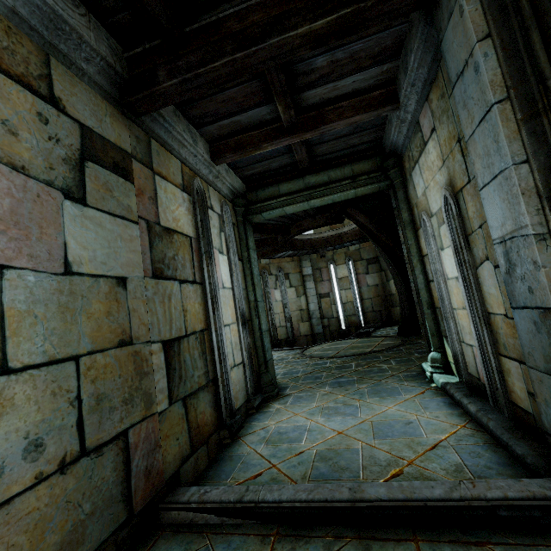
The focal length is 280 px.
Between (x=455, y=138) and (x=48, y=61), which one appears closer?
(x=48, y=61)

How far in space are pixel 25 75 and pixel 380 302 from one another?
13294mm

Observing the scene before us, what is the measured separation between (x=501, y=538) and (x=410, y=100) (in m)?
4.40

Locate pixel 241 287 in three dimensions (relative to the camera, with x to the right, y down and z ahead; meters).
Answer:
(-0.62, 0.21, 5.05)

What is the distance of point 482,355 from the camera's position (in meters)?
3.13

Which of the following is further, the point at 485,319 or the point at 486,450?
the point at 485,319

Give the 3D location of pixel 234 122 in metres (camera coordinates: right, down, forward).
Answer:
(-0.60, -2.26, 4.07)

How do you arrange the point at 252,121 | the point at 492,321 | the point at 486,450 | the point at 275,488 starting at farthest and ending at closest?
the point at 252,121, the point at 492,321, the point at 486,450, the point at 275,488

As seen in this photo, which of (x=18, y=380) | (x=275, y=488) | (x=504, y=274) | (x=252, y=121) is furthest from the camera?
(x=252, y=121)

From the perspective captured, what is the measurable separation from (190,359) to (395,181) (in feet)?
15.0

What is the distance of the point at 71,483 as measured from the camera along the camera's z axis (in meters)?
1.72

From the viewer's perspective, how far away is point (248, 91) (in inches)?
140

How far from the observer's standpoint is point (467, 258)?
9.84 feet

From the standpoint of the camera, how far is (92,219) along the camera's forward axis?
2.25m

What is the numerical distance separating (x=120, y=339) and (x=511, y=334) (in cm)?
345

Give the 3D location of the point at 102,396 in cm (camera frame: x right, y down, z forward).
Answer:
(-128, 89, 203)

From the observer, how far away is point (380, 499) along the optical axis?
1.96 m

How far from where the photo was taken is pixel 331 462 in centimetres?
276

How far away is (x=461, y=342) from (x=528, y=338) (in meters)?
1.99

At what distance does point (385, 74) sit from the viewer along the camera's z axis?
3631 mm

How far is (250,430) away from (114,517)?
6.85 ft

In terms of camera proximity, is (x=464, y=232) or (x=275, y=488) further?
(x=464, y=232)

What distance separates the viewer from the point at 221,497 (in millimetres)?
2248
